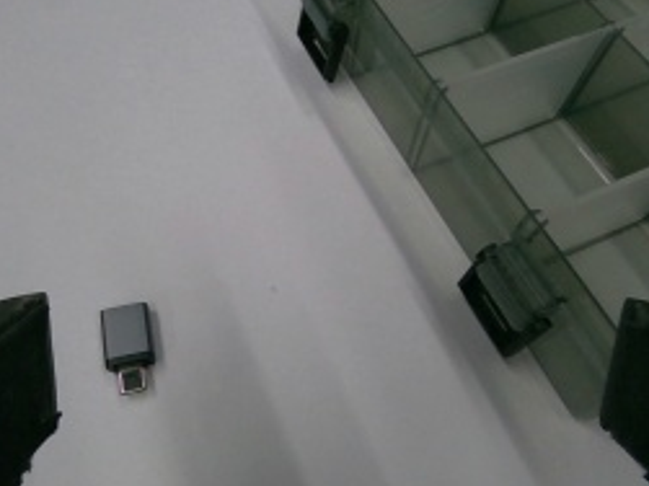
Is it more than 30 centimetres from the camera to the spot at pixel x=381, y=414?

nope

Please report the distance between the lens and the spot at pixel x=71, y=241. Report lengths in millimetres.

The spot at pixel x=71, y=241 sits about 182 millimetres away.

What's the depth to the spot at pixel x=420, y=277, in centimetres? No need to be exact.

The camera is 19 centimetres from the spot at pixel x=420, y=277.

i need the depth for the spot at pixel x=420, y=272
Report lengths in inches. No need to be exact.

Estimated at 7 inches.

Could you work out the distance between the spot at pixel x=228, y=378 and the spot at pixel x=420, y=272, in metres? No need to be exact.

Roughly 0.07 metres.

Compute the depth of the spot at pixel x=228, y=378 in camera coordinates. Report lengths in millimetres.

Roughly 164 millimetres.

